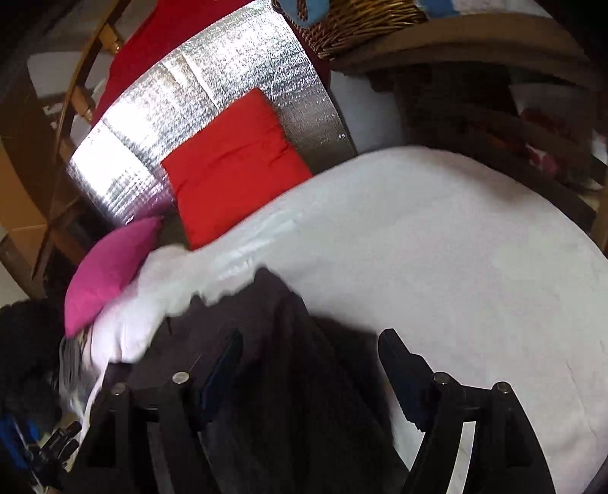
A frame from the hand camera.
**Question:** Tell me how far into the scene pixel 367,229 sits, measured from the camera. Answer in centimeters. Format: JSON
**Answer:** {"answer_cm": 29.2}

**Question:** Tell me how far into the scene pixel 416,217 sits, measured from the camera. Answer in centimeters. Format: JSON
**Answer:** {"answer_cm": 26.7}

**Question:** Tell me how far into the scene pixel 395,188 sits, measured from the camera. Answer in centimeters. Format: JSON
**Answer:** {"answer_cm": 32.8}

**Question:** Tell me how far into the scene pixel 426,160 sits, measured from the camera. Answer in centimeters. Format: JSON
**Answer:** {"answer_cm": 34.3}

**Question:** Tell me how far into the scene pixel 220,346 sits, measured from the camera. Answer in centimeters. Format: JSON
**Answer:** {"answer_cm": 9.8}

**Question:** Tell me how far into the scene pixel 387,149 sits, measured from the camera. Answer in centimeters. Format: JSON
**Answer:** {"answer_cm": 43.7}

